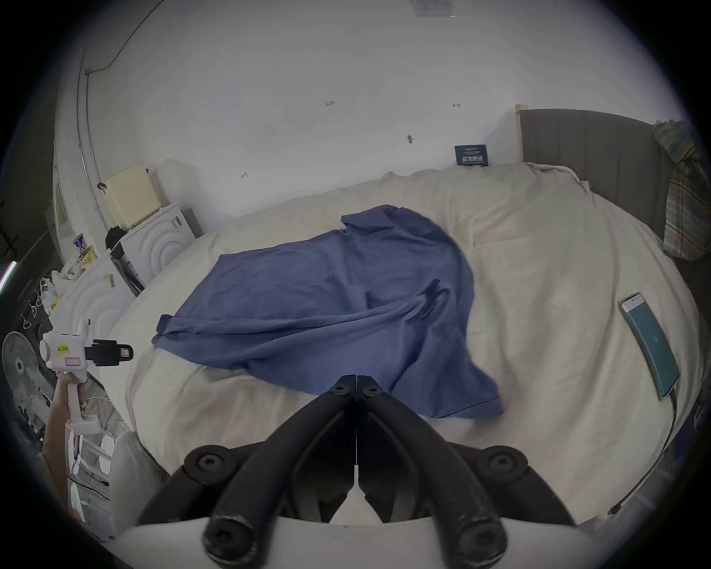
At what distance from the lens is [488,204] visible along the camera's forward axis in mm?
399

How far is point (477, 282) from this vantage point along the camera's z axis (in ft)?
0.826

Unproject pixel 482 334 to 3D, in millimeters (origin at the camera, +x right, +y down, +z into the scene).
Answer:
(136, 53, 195)

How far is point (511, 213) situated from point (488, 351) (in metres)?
0.340

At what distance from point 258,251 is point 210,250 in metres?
0.415

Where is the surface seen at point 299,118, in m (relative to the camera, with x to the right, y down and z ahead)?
(-0.288, -0.858, 0.844)

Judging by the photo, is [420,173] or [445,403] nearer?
[445,403]

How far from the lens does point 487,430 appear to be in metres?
0.124

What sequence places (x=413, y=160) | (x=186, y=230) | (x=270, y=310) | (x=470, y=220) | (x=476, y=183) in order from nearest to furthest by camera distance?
1. (x=270, y=310)
2. (x=470, y=220)
3. (x=476, y=183)
4. (x=413, y=160)
5. (x=186, y=230)

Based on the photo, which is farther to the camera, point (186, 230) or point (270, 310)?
point (186, 230)

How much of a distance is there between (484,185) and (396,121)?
0.600m

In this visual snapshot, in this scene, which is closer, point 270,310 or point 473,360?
point 473,360

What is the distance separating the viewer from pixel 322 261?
391 millimetres

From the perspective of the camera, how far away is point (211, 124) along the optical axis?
2.786 ft

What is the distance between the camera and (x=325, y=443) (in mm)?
60

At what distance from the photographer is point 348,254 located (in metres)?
0.381

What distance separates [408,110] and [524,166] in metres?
0.588

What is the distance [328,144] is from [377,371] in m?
1.100

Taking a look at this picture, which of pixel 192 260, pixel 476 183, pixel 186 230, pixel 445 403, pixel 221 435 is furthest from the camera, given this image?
pixel 186 230

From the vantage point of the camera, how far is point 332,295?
0.305 meters

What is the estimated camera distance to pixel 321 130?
0.880m

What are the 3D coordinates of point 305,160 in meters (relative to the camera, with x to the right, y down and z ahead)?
(-0.270, -0.667, 0.991)

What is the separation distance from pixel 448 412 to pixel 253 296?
1.170 feet
